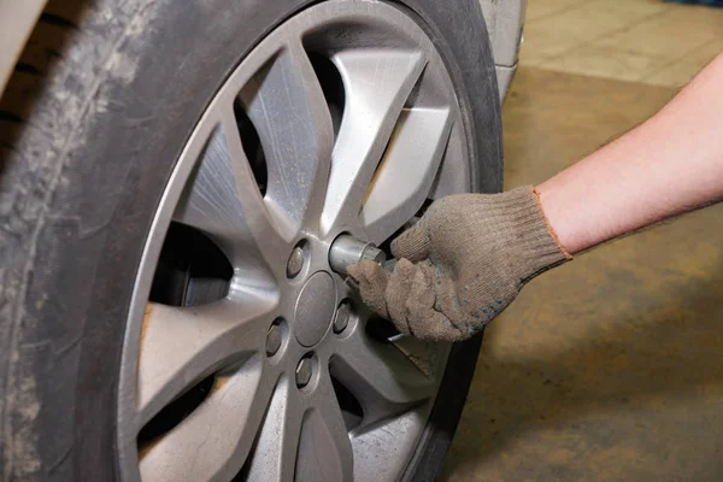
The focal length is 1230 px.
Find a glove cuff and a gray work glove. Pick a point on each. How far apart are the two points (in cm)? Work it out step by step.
Glove cuff: pixel (532, 233), depth ≈ 98.1 cm
Gray work glove: pixel (460, 264), depth ≈ 99.5 cm
Gap in the image plane ≈ 6.1 cm
Depth gap = 99.5 - 98.1 = 1.4 cm
Distance = √(gap in the image plane² + depth gap²) = √(6.1² + 1.4²) = 6.3 cm
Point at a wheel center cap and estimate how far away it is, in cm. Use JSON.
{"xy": [315, 309], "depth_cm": 97.2}
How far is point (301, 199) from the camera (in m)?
0.940
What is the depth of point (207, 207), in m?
0.863
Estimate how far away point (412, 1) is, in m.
0.976
